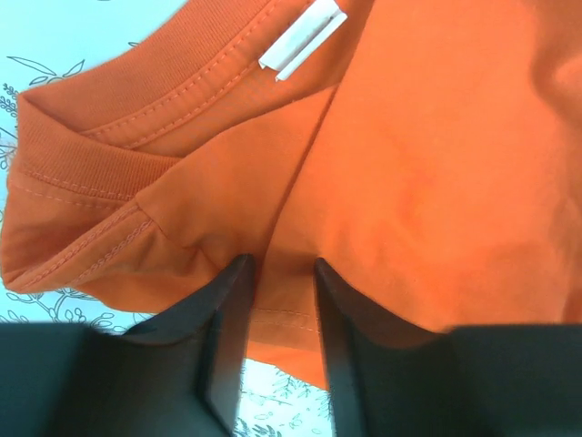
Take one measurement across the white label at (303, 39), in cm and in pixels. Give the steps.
Actual span ≈ 1.0 cm
Endpoints: (290, 27), (314, 50)
Apparent span = √((314 - 290)² + (50 - 27)²) = 33 px
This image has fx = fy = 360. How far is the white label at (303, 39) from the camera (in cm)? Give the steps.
Depth = focal length · actual span / apparent span = 360 · 1.0 / 33 = 10.9 cm
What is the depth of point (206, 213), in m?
0.128
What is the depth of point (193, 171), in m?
0.122
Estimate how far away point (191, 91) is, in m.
0.121
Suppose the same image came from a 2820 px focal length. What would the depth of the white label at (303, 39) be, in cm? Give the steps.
Depth = focal length · actual span / apparent span = 2820 · 1.0 / 33 = 85.5 cm
